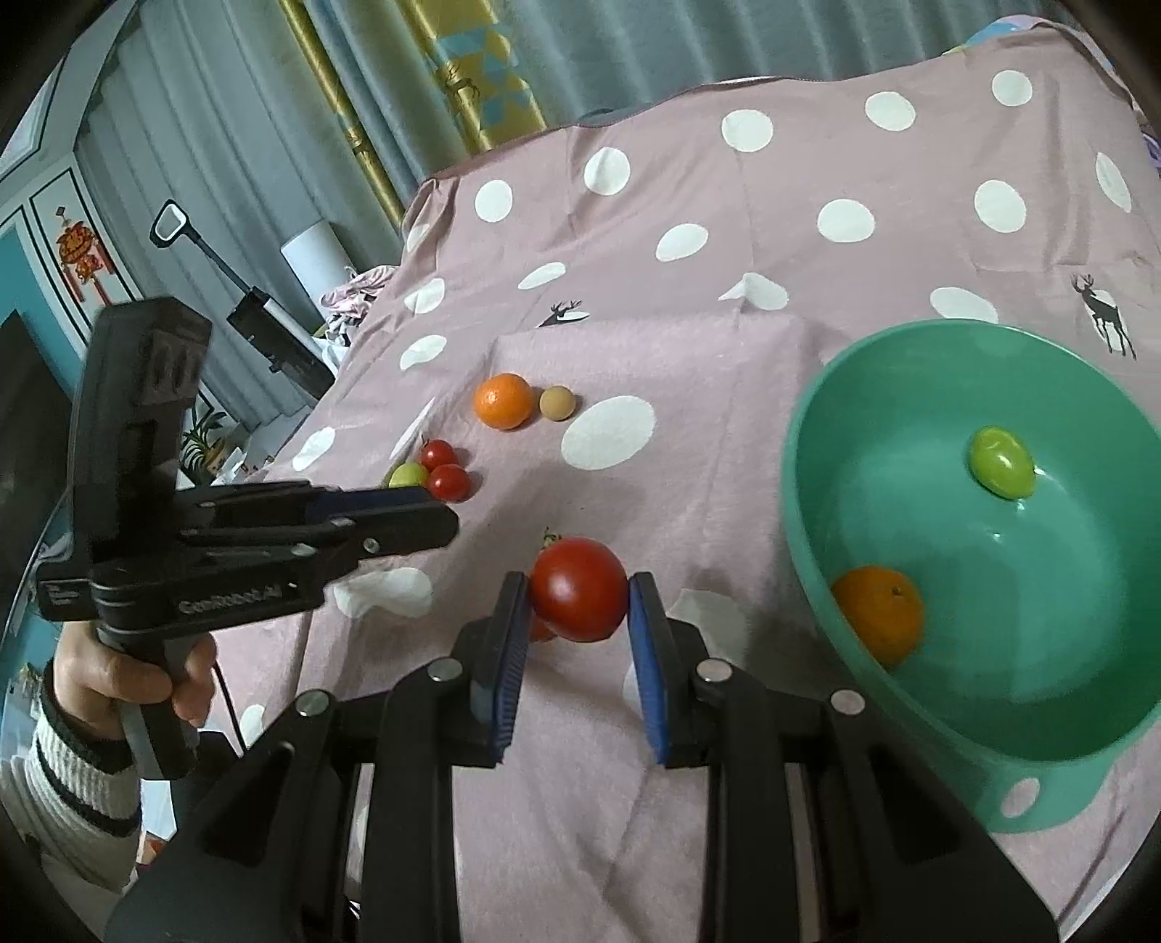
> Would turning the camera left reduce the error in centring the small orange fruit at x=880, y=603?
no
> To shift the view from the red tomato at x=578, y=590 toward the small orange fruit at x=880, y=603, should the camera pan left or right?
right
